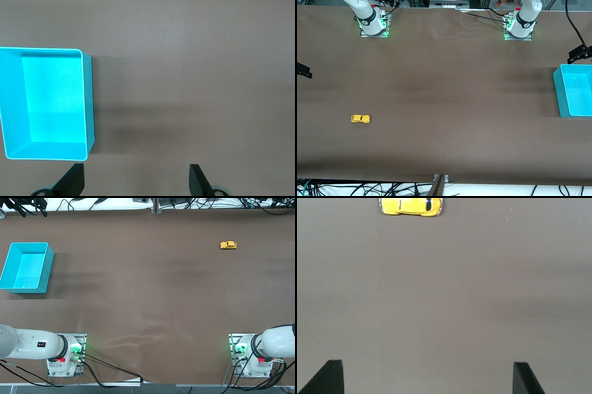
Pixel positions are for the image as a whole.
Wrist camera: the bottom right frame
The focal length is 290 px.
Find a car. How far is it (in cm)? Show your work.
Position in the image: (411, 202)
Edges: (378, 200), (442, 203)
Size in pixels = √((442 - 378)² + (203 - 200)²) = 64 px
Real size ≈ 11.4 cm
Distance from the camera = focal length · real size / size in pixels = 290 · 11.4 / 64 = 51.7 cm
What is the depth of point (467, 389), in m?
0.607
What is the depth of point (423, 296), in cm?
56.6
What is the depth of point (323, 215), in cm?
53.6
